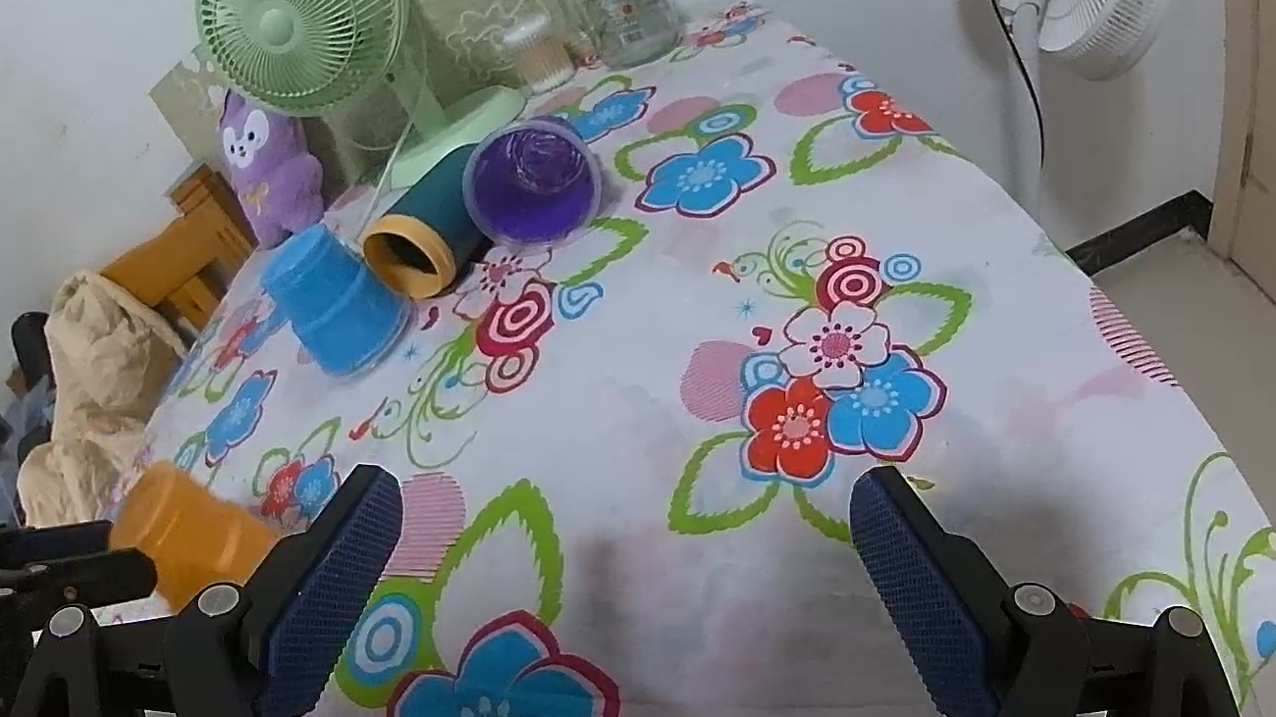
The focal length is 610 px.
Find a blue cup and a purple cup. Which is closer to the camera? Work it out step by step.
Blue cup: pixel (347, 320), depth ≈ 32.2 cm
Purple cup: pixel (533, 182), depth ≈ 35.8 cm
Comparison: 32.2 < 35.8
Closer to the camera: blue cup
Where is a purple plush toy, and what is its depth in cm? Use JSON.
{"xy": [277, 182], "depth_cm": 63.3}
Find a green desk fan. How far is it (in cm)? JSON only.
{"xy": [310, 19], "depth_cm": 42.7}
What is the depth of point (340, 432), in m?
0.306
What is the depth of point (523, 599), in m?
0.184
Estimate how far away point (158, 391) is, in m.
0.748
